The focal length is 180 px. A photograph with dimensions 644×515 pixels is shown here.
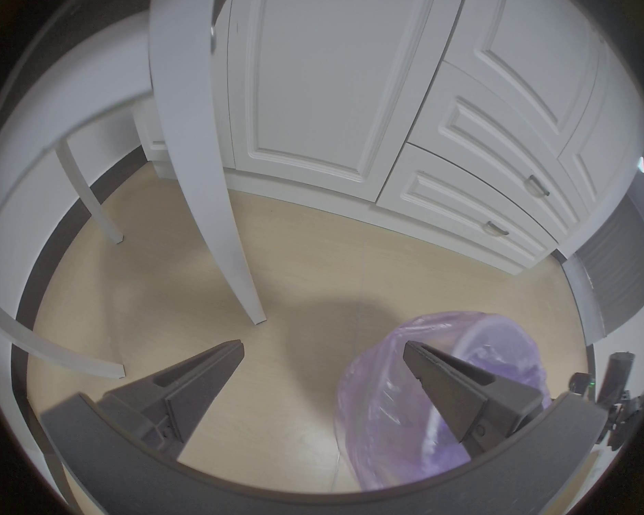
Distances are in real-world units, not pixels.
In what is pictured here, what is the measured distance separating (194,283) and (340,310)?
326 millimetres

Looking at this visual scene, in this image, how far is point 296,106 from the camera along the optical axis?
296 mm

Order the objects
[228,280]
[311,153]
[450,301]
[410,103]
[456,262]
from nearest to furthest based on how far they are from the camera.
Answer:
1. [228,280]
2. [410,103]
3. [311,153]
4. [450,301]
5. [456,262]

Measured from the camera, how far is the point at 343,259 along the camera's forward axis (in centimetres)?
44.6

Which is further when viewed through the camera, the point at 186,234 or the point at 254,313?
the point at 186,234

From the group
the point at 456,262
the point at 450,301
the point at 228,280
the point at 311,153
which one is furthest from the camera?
the point at 456,262

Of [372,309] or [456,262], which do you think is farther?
[456,262]

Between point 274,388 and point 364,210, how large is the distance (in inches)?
19.02

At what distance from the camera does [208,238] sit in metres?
0.115

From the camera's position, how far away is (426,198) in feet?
1.345

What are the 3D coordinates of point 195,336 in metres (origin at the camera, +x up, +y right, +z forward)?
(-0.153, -0.245, 0.282)

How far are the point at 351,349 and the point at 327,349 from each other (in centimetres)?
4.9

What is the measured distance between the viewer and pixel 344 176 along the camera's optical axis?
1.364 ft

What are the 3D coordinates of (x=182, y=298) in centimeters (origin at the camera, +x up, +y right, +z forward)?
(-8.8, -29.6, 31.4)

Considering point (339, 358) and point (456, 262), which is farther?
point (456, 262)

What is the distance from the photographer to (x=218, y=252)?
0.130 metres

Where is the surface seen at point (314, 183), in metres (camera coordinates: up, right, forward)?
(0.194, -0.019, 0.448)

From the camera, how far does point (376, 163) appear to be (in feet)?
1.211

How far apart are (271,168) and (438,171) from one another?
0.415 m

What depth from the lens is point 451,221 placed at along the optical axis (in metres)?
0.437

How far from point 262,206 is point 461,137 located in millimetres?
532

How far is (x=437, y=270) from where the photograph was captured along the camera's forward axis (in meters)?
0.485

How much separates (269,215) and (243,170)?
0.148 metres
